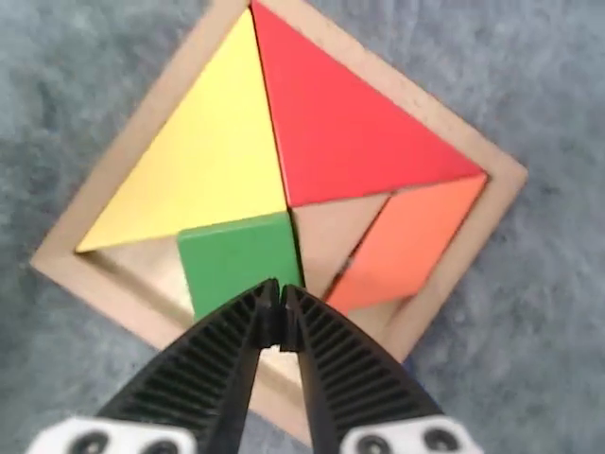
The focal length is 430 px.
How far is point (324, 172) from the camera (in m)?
0.145
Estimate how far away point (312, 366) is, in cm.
9.4
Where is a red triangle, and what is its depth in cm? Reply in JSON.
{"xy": [340, 132], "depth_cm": 14.5}
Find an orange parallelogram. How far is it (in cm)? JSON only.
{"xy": [406, 236], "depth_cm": 14.8}
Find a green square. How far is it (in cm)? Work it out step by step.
Pixel: (236, 260)
Endpoints: (185, 276), (296, 250)
Size in the image = sqrt((296 - 185)**2 + (276 - 250)**2) = 114 px
Real size ~ 3.8 cm
Depth = focal length * real size / size in the image = 430 * 3.8 / 114 = 14.3 cm
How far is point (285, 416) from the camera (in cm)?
14.8
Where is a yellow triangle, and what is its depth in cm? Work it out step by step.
Pixel: (198, 180)
Endpoints: (160, 130), (276, 212)
Size in the image = sqrt((276 - 160)**2 + (212 - 130)**2) = 142 px
Real size ~ 4.7 cm
Depth = focal length * real size / size in the image = 430 * 4.7 / 142 = 14.2 cm
